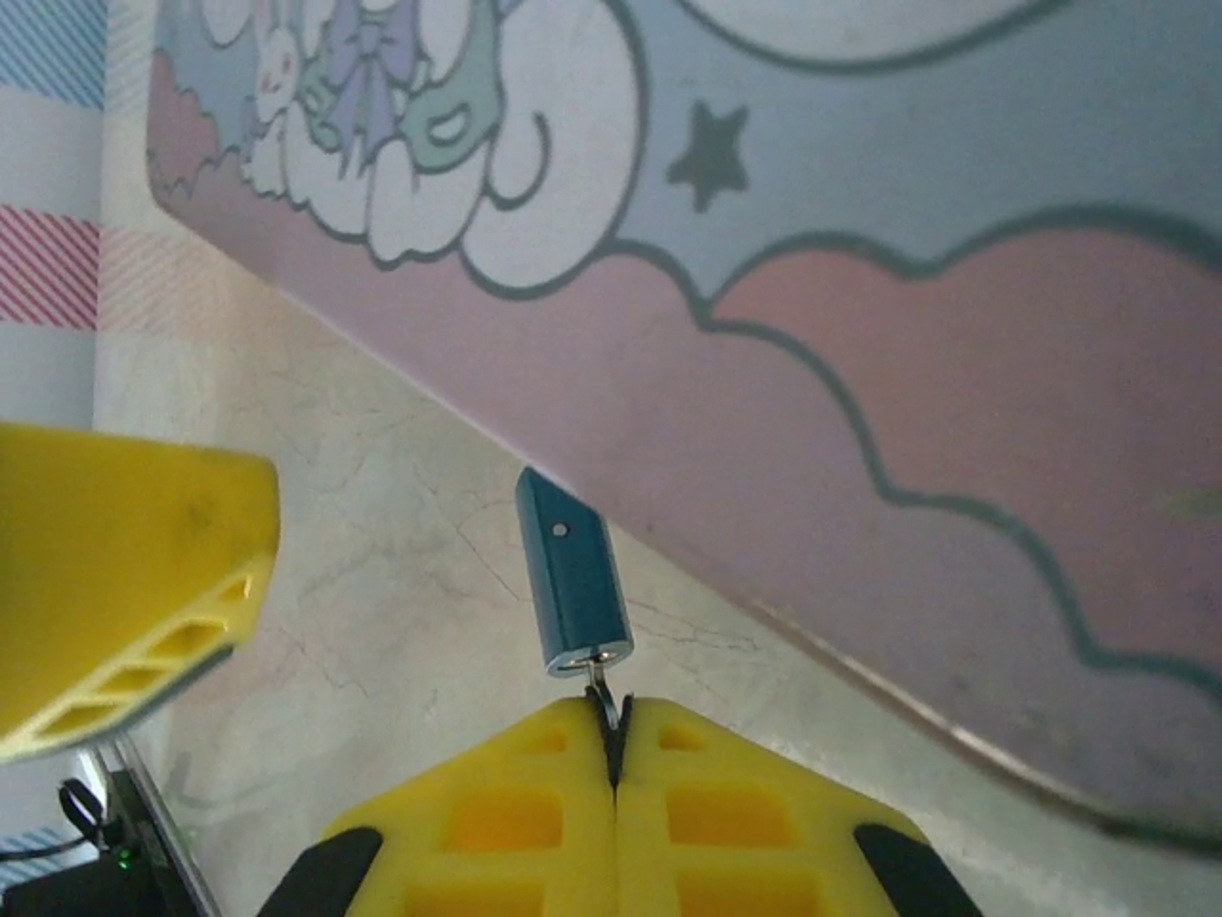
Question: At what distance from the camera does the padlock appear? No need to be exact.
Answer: 0.10 m, roughly.

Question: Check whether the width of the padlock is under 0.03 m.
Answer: Yes

